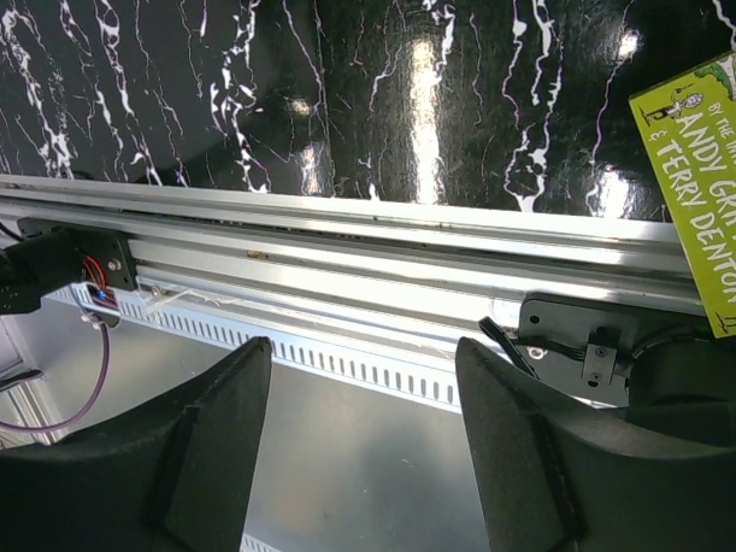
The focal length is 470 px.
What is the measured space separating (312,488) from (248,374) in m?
0.47

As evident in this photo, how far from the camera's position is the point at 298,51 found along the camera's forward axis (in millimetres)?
319

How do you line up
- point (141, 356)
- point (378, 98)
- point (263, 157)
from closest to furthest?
point (378, 98) < point (263, 157) < point (141, 356)

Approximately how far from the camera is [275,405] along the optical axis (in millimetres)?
499

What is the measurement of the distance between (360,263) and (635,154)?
19.5cm

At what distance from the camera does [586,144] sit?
0.854ft

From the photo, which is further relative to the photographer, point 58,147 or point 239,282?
point 58,147

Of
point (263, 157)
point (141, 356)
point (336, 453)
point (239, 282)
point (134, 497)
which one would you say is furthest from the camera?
point (141, 356)

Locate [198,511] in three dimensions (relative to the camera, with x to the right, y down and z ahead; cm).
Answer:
(-3.0, 4.2, 8.3)

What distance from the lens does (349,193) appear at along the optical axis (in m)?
0.35

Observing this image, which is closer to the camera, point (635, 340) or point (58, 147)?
point (635, 340)

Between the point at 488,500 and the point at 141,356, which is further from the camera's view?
the point at 141,356

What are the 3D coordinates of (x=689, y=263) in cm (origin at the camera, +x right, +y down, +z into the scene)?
(16.3, -0.6, 23.7)

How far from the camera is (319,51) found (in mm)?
311

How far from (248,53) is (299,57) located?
0.04 metres

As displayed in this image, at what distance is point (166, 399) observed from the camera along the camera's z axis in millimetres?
93

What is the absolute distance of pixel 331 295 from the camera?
0.40m

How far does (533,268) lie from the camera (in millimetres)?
311

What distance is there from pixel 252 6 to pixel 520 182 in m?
0.22

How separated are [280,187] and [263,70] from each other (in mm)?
85

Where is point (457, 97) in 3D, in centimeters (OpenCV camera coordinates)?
(5.3, -10.7, 28.3)

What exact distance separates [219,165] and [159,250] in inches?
5.55

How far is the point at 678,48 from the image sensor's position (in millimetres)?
225
